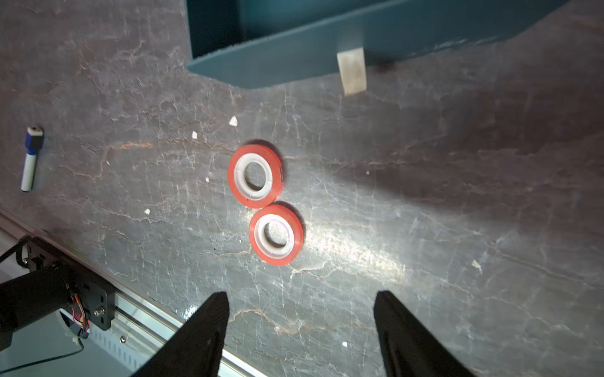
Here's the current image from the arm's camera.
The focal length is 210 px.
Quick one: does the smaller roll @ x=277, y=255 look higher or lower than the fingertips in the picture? higher
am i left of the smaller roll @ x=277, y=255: no
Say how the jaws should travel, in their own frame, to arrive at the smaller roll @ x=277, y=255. left: 2.0 centimetres, down: 5.5 centimetres, forward: 8.5 centimetres
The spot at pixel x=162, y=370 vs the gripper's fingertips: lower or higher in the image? lower
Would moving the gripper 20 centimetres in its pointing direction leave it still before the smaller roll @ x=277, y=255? no
